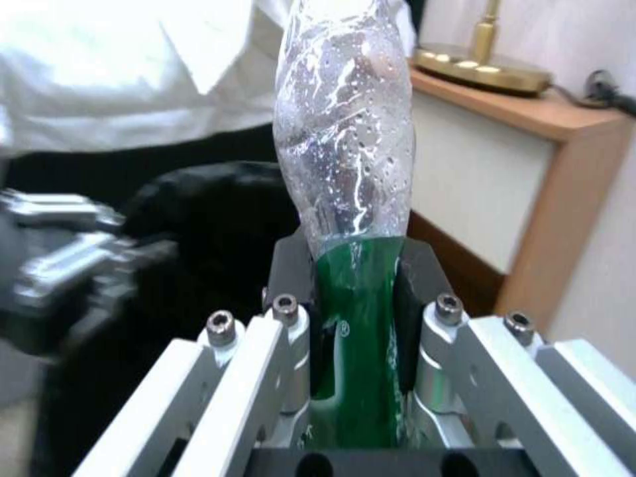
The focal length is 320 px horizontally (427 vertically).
**Question:** What is the distance between the camera and the point at (572, 265) (cm)? No need to be exact. Answer in JSON.
**Answer:** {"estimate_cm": 58}

**Question:** How far are the point at (445, 181) and the point at (226, 134) from each other (cm)? No need to be exact. Answer in JSON.
**Answer:** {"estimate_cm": 39}

**Question:** Could you check which is nearer to the camera, the point at (445, 181) or the point at (201, 152)? Answer in JSON.
**Answer:** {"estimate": "point at (445, 181)"}

**Question:** Report the depth value at the point at (599, 175). Report lengths in cm. No need to be exact. Answer in JSON.
**Answer:** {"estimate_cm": 47}

